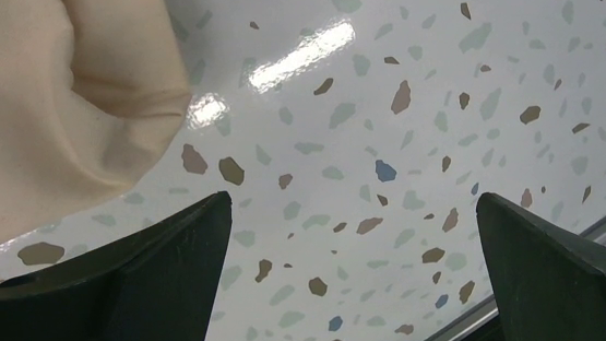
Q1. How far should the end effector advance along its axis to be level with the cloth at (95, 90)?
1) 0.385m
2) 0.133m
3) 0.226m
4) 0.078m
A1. 4

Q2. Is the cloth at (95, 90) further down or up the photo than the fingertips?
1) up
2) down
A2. 1

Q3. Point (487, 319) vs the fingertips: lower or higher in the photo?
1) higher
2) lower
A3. 2

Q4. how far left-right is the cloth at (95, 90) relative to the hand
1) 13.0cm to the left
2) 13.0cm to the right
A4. 1

